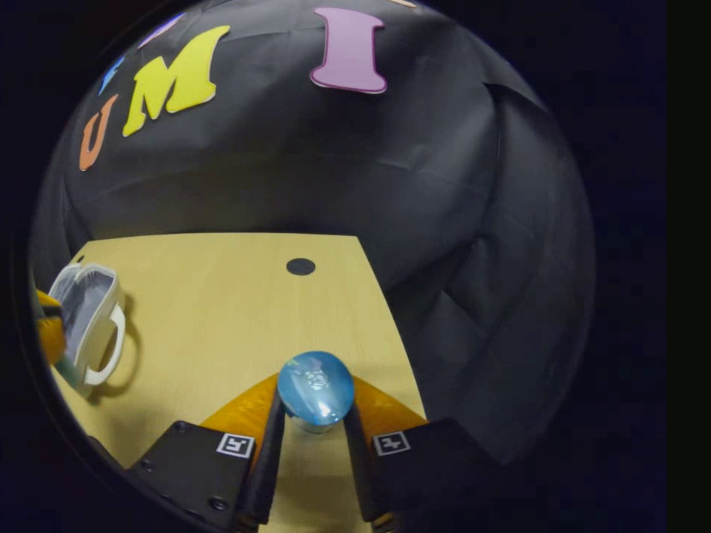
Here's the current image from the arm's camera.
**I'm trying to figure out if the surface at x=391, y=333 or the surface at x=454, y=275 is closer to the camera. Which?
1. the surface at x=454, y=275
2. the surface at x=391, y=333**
2

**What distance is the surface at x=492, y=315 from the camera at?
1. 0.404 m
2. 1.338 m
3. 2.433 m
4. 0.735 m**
4

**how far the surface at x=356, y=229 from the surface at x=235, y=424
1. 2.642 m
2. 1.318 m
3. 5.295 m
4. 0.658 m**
4

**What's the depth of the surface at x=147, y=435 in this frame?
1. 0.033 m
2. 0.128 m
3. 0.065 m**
2

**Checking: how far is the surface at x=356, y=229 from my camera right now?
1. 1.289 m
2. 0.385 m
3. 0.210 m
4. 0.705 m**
4

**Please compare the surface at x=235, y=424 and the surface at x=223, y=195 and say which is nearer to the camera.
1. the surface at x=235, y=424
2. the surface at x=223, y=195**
1

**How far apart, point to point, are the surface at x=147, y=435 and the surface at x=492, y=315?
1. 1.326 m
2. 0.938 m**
2

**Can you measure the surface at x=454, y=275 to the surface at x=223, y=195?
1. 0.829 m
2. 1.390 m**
1

